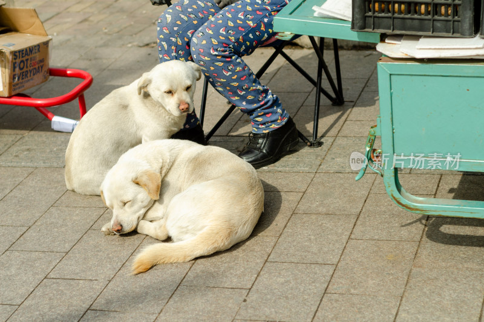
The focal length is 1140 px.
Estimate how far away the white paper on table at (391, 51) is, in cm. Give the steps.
Opposite edges: (376, 46), (411, 57)
Actual size ≈ 16.0 cm
Size in the image = √((411 − 376)² + (57 − 46)²) = 37 px
Distance from the camera = focal length × actual size / size in the image = 1140 × 16.0 / 37 = 493.0 cm
